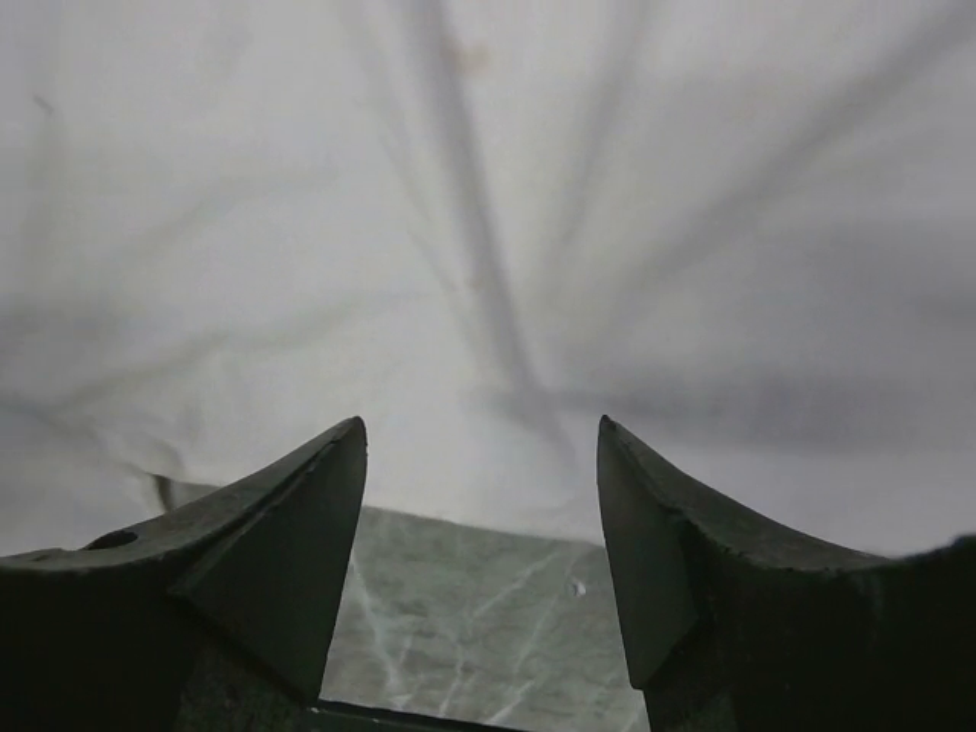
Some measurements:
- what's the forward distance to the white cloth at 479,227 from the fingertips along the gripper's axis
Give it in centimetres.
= 8
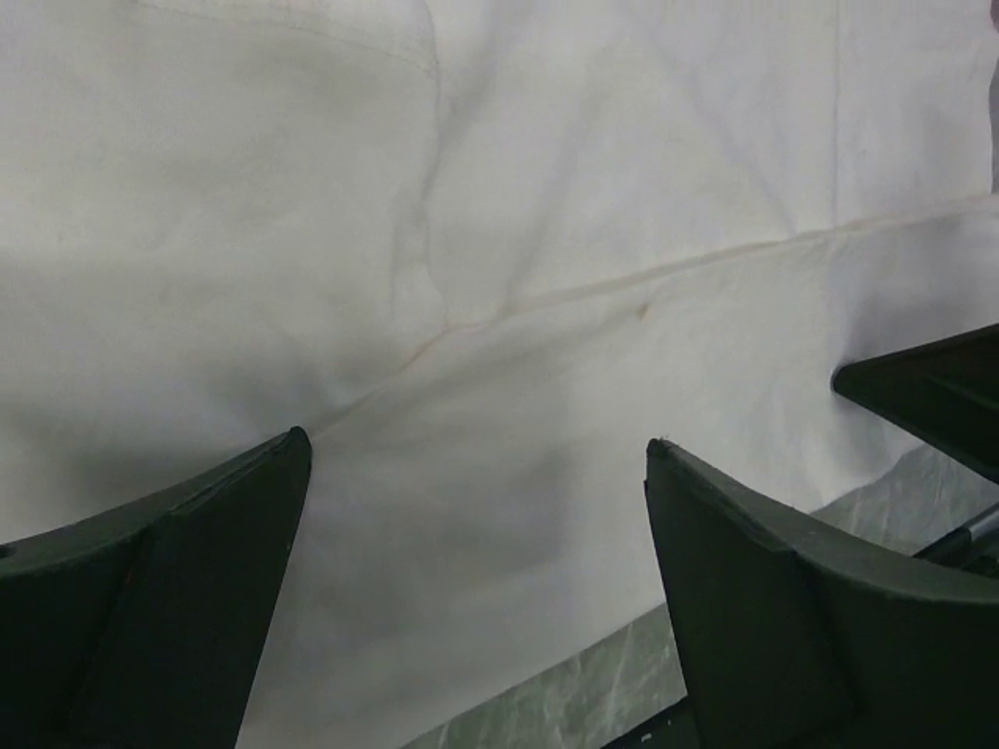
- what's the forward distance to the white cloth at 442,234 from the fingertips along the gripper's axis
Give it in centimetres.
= 6
